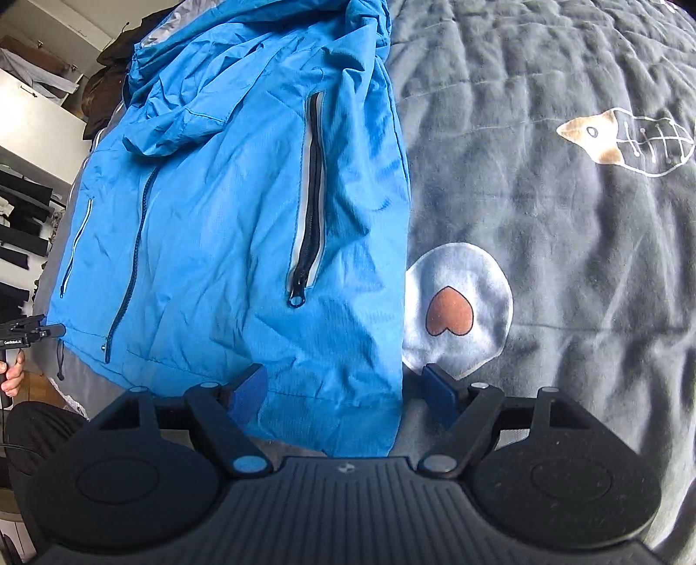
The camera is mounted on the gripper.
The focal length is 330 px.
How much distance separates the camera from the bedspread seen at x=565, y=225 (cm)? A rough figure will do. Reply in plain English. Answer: The bedspread seen at x=565, y=225 sits 14 cm from the camera.
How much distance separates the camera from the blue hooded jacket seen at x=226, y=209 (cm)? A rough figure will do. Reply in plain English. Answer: The blue hooded jacket seen at x=226, y=209 sits 21 cm from the camera.
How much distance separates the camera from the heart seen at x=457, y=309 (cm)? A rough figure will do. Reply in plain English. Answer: The heart seen at x=457, y=309 sits 15 cm from the camera.
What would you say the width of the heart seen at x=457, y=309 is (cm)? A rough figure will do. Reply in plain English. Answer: To fit around the heart seen at x=457, y=309, the fingers should spread 2 cm.
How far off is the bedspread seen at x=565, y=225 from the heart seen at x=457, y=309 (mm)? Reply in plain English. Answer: The estimated distance from the bedspread seen at x=565, y=225 to the heart seen at x=457, y=309 is 75 mm.
